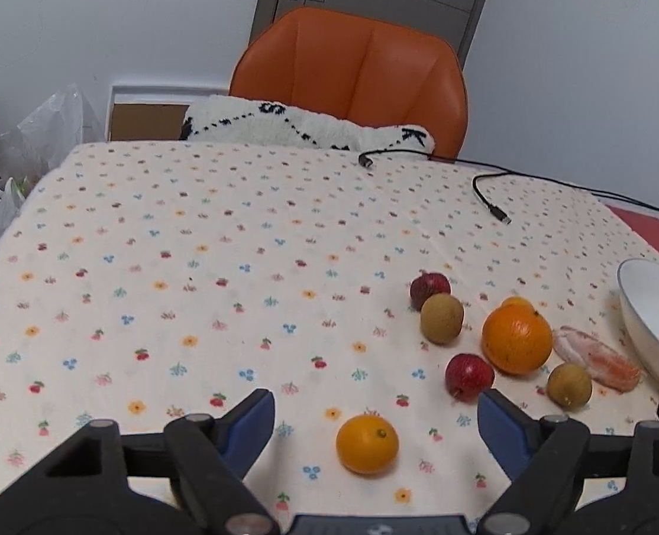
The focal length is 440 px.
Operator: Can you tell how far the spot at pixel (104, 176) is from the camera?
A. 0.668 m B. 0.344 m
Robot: B.
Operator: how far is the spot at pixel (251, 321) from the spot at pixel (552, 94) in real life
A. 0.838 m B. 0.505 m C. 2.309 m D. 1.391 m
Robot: D.
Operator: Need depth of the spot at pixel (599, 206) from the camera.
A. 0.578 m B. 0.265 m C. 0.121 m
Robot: A.
